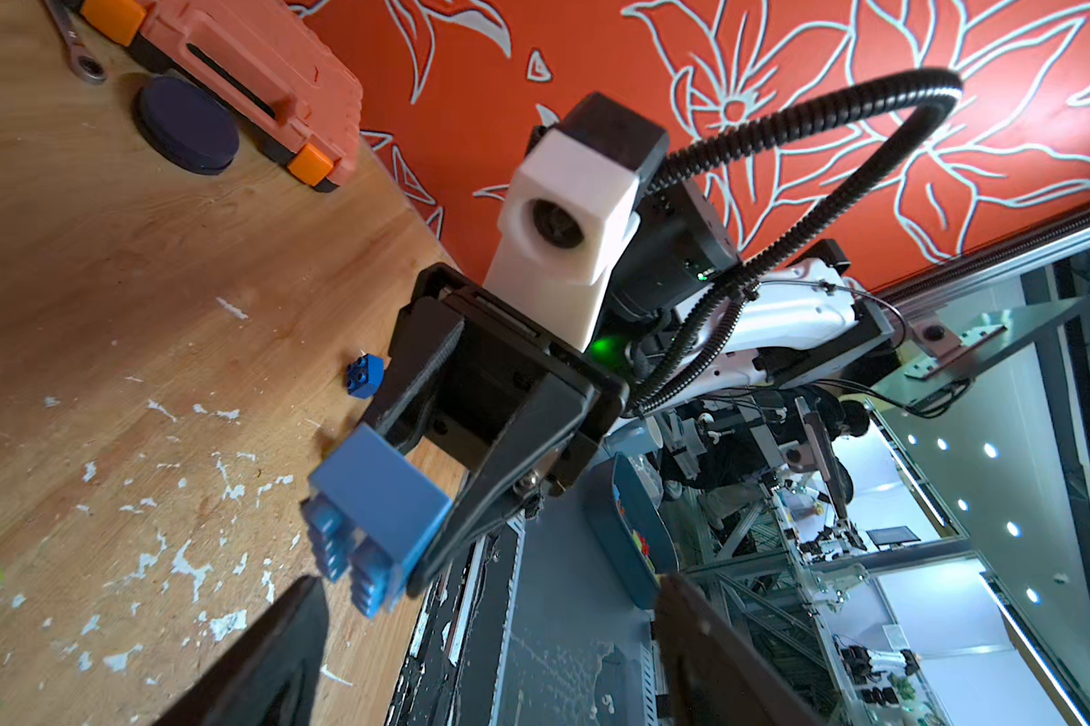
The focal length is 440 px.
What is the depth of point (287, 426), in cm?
37.6
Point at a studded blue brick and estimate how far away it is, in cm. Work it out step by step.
Pixel: (373, 513)
Endpoints: (313, 472), (415, 563)
Span in pixels = sqrt((415 - 313)^2 + (563 - 472)^2) = 137 px
True span: about 3.7 cm
Distance from the camera = focal length * true span / span in pixels = 440 * 3.7 / 137 = 11.9 cm
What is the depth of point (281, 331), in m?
0.41
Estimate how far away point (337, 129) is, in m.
0.52
